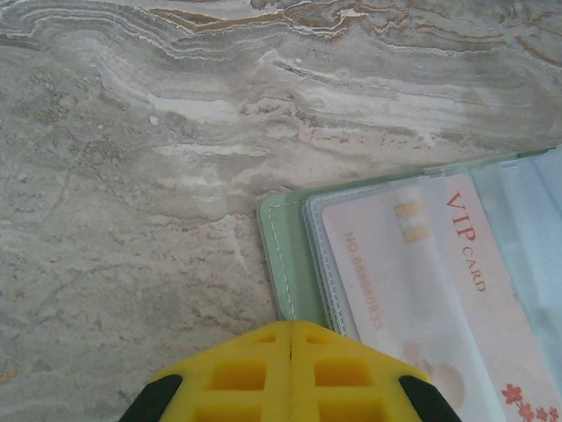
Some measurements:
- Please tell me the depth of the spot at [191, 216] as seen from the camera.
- 9.9 centimetres.
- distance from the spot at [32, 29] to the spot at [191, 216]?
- 7.3 centimetres.
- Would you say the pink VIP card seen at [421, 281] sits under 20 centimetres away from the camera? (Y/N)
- Y.
